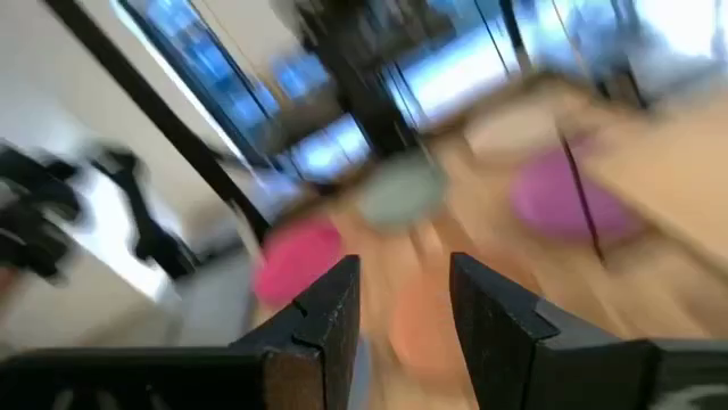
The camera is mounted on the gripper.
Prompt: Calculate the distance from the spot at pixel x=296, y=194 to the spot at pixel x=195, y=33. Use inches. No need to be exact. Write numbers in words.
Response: ninety inches

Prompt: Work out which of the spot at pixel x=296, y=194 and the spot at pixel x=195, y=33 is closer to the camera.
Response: the spot at pixel x=296, y=194

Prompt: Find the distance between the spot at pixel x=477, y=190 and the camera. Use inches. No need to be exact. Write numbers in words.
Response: twenty-four inches

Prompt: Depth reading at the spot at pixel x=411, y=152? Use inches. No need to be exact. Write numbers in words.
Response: thirty-one inches

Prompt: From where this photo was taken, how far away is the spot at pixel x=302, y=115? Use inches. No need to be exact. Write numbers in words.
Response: forty-four inches

